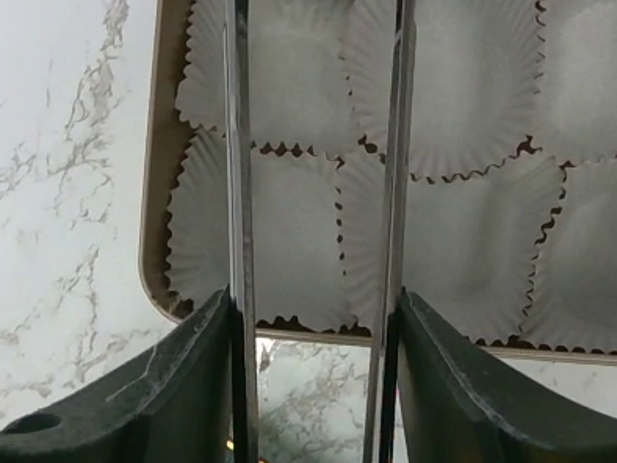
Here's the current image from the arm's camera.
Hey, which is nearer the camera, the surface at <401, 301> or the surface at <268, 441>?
the surface at <401, 301>
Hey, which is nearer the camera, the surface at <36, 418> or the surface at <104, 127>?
the surface at <36, 418>
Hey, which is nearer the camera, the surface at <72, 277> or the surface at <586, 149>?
the surface at <586, 149>
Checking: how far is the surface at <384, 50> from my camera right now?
21.3 centimetres
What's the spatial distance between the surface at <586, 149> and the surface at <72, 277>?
20.8 centimetres
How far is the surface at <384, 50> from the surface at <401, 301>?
11.0 centimetres
